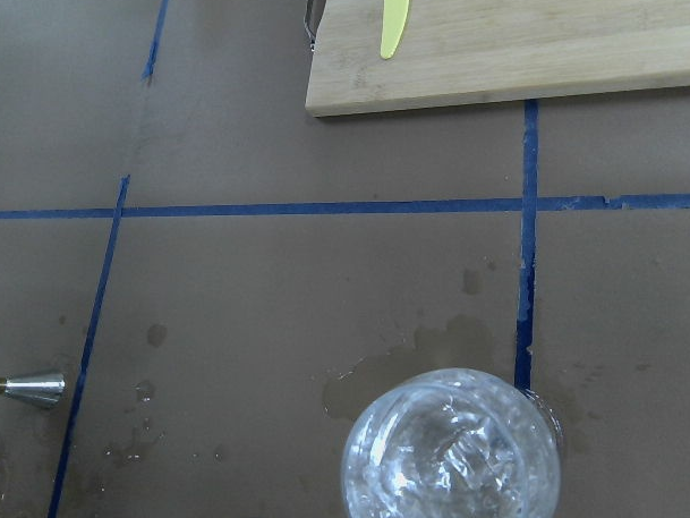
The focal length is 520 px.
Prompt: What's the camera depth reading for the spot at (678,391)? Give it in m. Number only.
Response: 0.313

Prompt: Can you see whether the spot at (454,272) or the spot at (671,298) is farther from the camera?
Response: spot at (454,272)

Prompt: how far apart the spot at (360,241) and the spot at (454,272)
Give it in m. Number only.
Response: 0.081

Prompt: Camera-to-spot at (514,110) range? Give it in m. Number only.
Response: 0.397

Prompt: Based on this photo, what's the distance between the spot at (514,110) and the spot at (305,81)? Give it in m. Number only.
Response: 0.195

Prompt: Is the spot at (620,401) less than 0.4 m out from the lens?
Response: Yes

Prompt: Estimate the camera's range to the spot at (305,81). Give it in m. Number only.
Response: 0.484

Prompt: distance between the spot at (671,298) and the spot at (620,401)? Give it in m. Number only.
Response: 0.072

